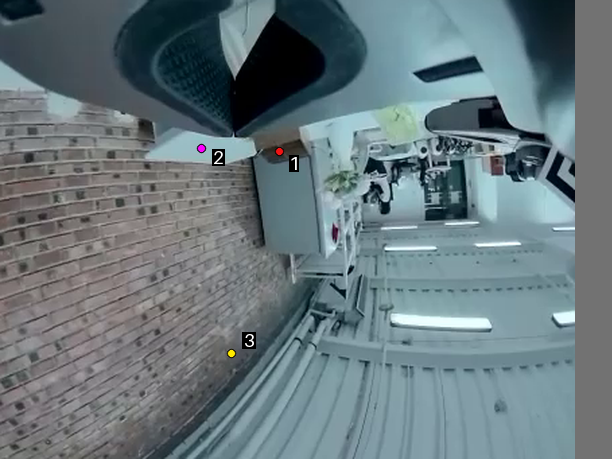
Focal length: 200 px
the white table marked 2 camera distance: 82 centimeters
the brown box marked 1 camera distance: 83 centimeters
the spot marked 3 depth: 140 centimeters
